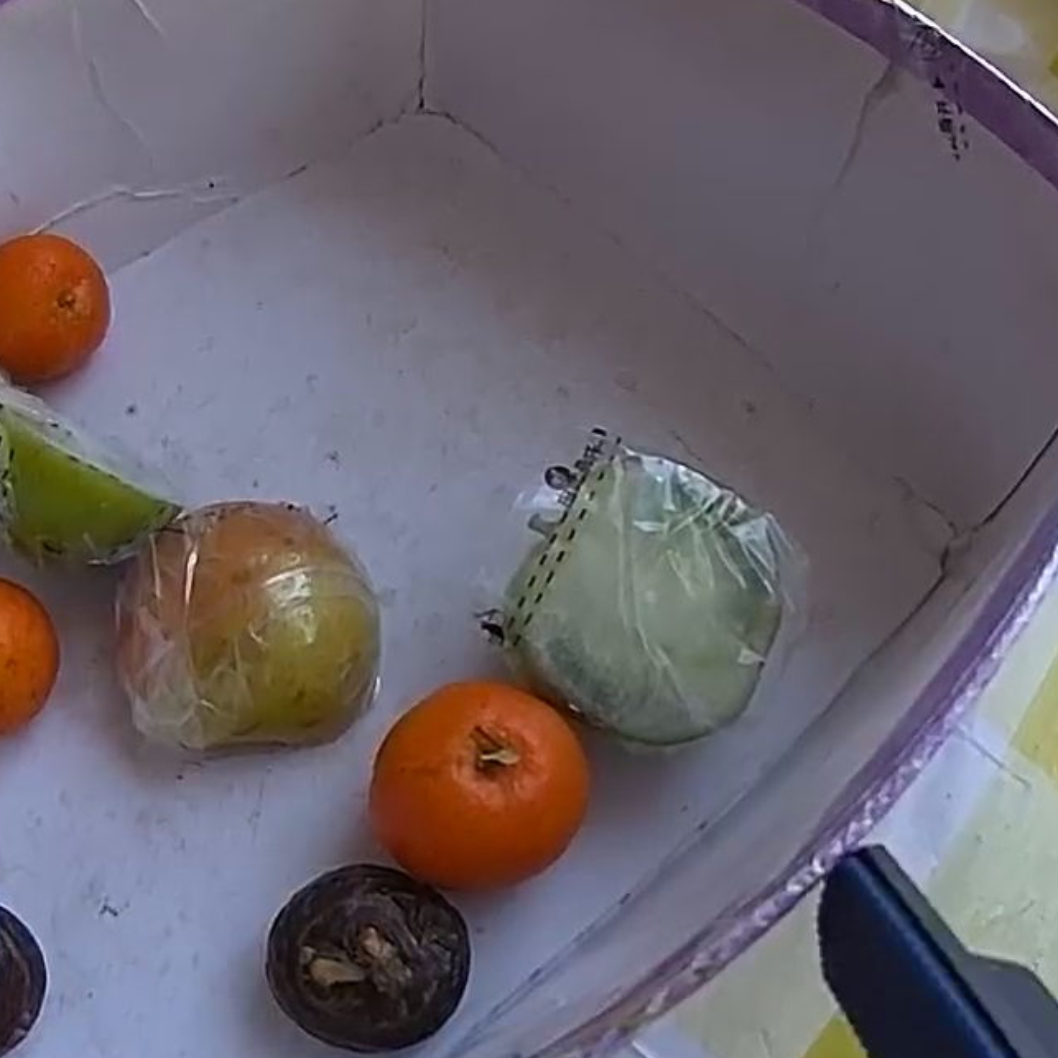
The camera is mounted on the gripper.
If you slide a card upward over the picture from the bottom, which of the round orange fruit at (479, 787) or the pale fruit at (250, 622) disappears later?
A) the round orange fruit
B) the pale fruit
B) the pale fruit
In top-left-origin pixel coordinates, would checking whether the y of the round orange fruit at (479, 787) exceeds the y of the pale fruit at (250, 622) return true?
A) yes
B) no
A) yes
